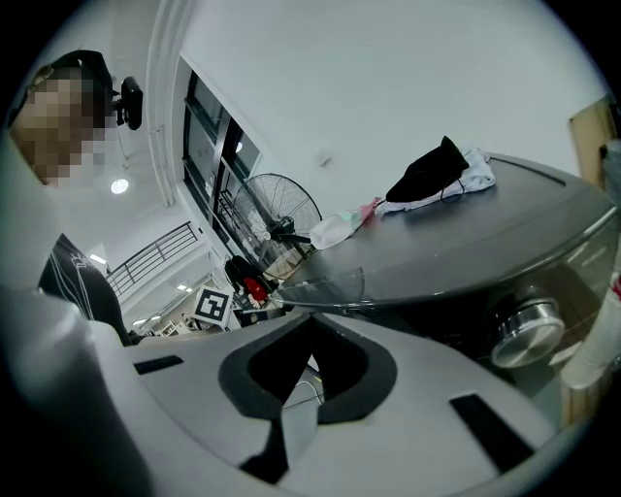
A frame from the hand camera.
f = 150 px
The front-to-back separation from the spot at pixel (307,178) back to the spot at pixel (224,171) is 110.3 centimeters.
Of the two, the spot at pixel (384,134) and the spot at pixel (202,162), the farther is the spot at pixel (202,162).
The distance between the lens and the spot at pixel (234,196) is 248.0 centimeters.
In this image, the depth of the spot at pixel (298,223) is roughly 99.8 centimeters.
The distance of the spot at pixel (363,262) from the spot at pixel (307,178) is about 93.8 centimeters.
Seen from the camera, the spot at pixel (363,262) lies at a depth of 22.2 centimeters.
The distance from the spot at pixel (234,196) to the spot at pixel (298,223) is 214.4 centimeters.
